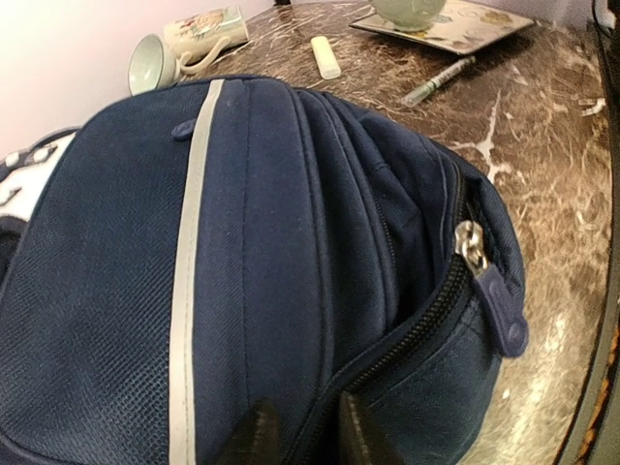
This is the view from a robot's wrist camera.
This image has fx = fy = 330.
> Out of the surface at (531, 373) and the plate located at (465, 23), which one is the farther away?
It would be the plate located at (465, 23).
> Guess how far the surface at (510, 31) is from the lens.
Roughly 12.8 inches from the viewpoint.
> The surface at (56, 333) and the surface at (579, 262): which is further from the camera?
The surface at (579, 262), by depth.
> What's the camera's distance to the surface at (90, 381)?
Depth: 3.6 inches.
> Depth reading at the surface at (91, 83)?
It's 19.2 inches away.
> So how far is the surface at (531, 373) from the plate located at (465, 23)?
About 18.0 inches, straight-line.
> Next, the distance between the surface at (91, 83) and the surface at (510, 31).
Roughly 27.1 inches.
